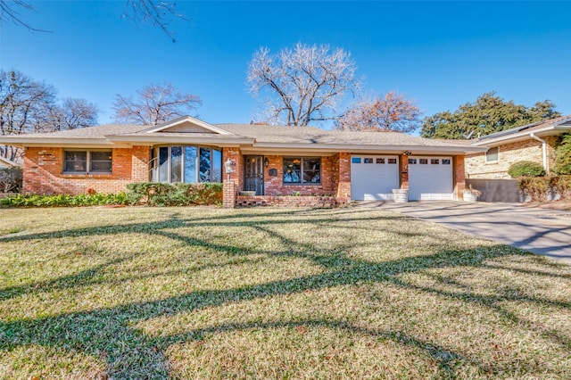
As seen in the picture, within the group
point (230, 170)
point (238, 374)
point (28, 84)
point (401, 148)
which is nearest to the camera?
point (238, 374)

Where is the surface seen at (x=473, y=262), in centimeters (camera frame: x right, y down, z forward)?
(269, 104, 364)

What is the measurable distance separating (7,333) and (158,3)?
4505mm

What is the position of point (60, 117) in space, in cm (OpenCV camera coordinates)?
(-2195, -708, 2478)

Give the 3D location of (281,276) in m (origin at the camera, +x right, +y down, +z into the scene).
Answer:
(-0.05, 1.07, 3.15)

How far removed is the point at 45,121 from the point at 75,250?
28.6 m

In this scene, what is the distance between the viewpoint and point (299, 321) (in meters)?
2.23

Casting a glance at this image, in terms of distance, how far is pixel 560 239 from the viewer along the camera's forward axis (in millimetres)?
4832

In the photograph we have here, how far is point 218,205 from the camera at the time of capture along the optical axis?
366 inches

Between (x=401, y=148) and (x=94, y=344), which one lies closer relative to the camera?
(x=94, y=344)

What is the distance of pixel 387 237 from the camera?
4785mm

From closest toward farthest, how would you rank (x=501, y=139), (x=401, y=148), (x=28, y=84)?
(x=401, y=148)
(x=501, y=139)
(x=28, y=84)

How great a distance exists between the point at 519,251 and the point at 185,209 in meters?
8.09

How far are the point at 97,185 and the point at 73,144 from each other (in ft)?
6.38

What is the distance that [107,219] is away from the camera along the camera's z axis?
584cm

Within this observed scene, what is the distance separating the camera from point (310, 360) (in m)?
1.78

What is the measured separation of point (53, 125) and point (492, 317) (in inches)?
1317

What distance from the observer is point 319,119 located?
79.7ft

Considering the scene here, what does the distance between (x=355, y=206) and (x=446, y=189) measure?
617 centimetres

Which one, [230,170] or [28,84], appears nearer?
[230,170]

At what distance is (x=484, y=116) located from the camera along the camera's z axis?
29859 millimetres

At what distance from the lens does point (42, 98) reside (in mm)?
23016

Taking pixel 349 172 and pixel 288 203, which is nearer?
pixel 288 203
